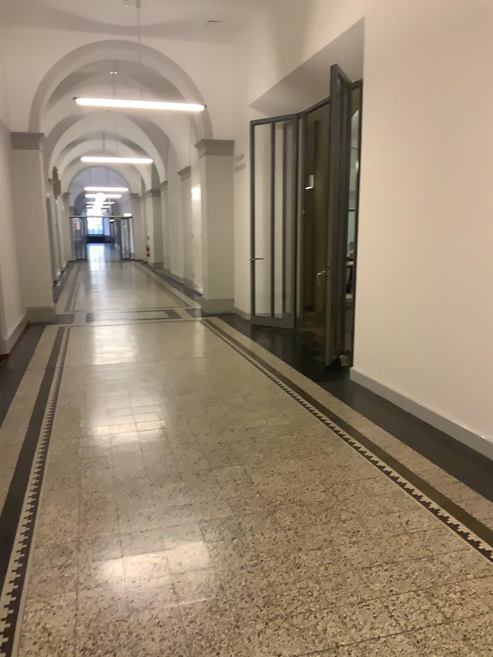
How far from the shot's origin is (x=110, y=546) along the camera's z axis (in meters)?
2.62

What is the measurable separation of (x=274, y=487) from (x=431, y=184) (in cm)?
249

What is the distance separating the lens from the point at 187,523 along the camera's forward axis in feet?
9.30

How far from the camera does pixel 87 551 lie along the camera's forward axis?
8.46 ft

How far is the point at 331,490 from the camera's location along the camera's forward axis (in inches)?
125

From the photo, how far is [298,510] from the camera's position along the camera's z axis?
2.95m

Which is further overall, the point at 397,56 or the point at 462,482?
the point at 397,56

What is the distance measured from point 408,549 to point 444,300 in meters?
1.99

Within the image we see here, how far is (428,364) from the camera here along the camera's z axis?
422cm

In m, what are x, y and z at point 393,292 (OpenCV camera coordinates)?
(1.28, -0.25, 4.73)

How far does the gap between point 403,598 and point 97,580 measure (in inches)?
51.1

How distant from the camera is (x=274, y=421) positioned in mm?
4301

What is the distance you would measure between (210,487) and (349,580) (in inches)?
42.6

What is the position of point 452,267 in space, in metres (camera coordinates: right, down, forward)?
(1.47, -0.39, 3.89)

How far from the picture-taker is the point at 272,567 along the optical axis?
247 cm

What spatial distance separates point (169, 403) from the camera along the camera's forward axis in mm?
4695

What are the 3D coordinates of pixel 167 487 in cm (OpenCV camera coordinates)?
(-46, 98, 322)

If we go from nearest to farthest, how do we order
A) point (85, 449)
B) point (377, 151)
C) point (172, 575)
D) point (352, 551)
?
point (172, 575), point (352, 551), point (85, 449), point (377, 151)

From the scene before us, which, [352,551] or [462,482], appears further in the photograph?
[462,482]

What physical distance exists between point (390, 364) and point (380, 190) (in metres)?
1.55

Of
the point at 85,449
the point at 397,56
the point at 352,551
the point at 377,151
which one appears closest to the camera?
the point at 352,551

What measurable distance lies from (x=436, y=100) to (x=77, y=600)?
3.86 meters
